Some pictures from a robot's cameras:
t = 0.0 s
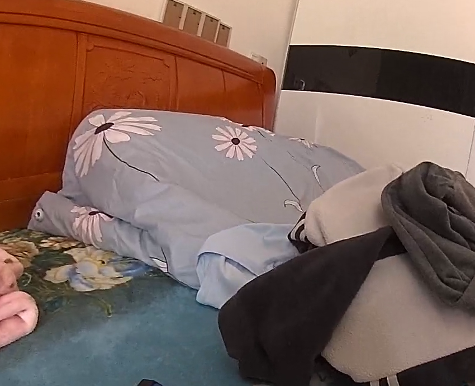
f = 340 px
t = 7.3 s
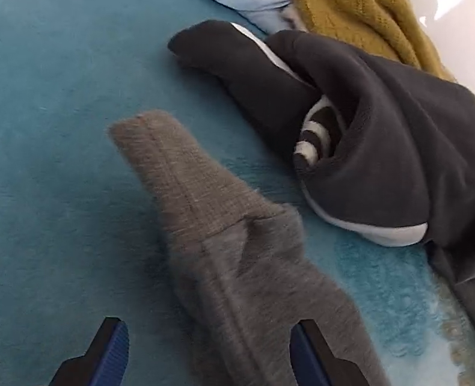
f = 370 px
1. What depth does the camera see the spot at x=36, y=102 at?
19.9 cm
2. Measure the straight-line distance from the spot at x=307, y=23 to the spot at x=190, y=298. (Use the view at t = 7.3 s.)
36.5 cm
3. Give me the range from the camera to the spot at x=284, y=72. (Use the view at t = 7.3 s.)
26.9 cm
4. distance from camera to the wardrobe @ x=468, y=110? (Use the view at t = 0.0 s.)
137.6 cm
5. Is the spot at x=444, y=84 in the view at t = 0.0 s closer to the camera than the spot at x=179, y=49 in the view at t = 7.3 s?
no
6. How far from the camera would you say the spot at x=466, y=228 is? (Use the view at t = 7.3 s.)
29.8 cm
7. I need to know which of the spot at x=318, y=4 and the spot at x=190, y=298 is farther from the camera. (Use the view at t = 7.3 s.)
the spot at x=318, y=4
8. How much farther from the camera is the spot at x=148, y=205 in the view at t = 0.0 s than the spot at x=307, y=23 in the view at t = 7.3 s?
18.8 cm
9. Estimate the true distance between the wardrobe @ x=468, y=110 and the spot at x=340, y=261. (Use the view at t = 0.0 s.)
155.1 cm
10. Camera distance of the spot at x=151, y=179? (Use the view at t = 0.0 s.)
63.0 cm
